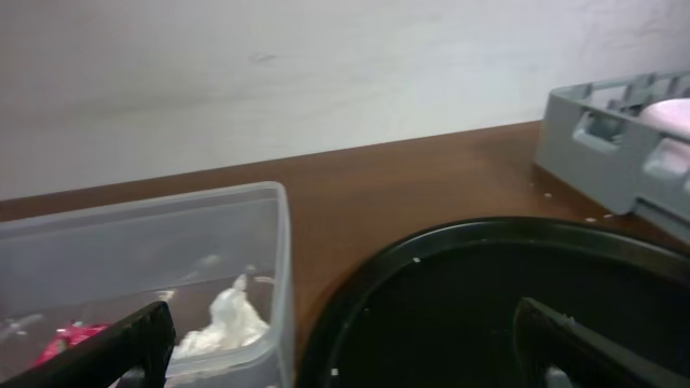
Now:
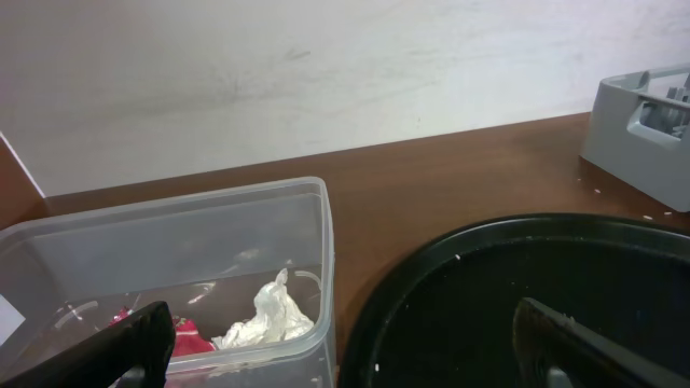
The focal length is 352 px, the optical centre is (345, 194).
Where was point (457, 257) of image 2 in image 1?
[416, 260]
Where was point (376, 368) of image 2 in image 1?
[334, 372]
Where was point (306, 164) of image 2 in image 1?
[271, 168]
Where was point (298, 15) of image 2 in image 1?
[261, 19]
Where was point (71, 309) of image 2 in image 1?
[12, 323]
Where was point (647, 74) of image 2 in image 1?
[590, 86]
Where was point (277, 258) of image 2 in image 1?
[238, 264]
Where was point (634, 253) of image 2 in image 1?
[578, 254]
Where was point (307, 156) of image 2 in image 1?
[272, 160]
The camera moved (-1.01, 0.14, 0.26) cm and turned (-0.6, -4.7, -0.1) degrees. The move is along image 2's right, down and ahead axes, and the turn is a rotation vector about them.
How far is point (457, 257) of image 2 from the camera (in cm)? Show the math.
Same point in image 1: (416, 260)
Lens distortion: small
Without the rotation = (416, 260) rotated by (0.6, 4.7, 0.1) degrees = (446, 258)
Parallax in x = 446 - 457 = -11 px
Pixels from centre = 446 - 345 = 101 px
Depth = (focal length * move right - pixels from centre * move ahead) / parallax = (352 * (-1.01) - 101 * 0.26) / (-11) = (-355.52 - 26.26) / (-11) = -381.78 / (-11) = 34.7 cm
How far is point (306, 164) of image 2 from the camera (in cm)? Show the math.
Same point in image 1: (271, 168)
Lens distortion: small
Without the rotation = (271, 168) rotated by (0.6, 4.7, 0.1) degrees = (301, 165)
Parallax in x = 301 - 306 = -5 px, too small to triangulate
Depth ~ 59.9 cm
